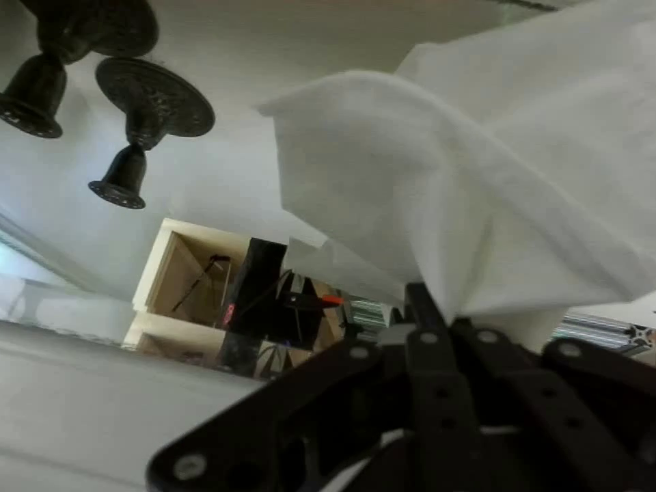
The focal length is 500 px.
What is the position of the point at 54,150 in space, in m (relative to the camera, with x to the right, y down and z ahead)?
(-0.217, -0.076, 0.405)

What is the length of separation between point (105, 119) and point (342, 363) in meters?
0.411

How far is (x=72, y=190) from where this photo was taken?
17.25 inches

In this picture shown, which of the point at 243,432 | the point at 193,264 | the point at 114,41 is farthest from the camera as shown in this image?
the point at 193,264

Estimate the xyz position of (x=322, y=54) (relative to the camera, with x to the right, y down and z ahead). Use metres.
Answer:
(-0.003, -0.117, 0.307)

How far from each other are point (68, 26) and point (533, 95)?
276mm

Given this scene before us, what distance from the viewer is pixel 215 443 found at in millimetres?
91

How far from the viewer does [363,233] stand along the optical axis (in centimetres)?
16.5

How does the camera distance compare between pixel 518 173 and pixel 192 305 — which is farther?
pixel 192 305

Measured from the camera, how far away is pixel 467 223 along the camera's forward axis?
14.4 cm

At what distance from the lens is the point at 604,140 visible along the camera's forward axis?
5.42 inches

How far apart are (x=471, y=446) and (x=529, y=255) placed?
2.99 inches

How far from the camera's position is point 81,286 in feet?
1.565

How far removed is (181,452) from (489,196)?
0.102m

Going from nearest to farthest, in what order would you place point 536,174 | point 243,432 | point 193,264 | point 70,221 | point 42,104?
point 243,432
point 536,174
point 42,104
point 70,221
point 193,264

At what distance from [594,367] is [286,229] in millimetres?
511

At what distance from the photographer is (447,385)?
0.328 feet

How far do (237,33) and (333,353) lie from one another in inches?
9.91

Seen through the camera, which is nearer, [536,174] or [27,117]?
[536,174]

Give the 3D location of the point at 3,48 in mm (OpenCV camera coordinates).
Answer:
(-208, -127, 329)

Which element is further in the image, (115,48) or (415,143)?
(115,48)

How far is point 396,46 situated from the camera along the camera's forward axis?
286mm

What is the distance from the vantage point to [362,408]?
0.121m
